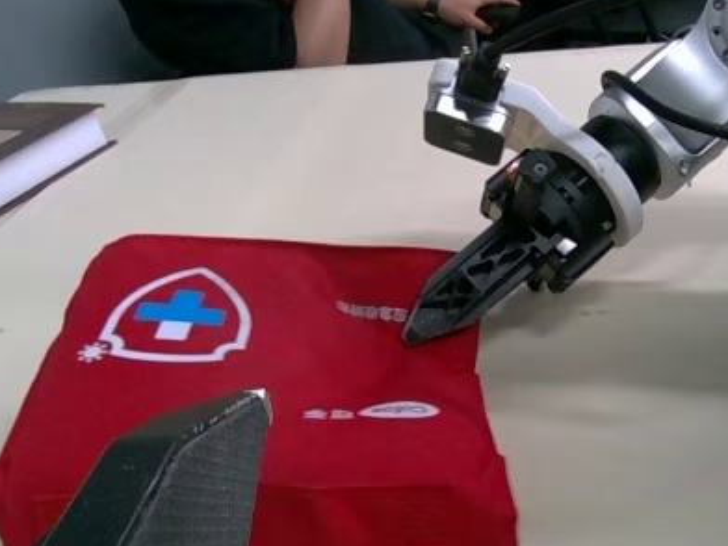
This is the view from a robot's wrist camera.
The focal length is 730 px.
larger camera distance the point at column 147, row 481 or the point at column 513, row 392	The point at column 513, row 392
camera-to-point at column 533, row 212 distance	13.0 in
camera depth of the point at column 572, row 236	12.8 in
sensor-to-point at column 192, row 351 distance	11.8 in
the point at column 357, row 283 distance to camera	14.4 in
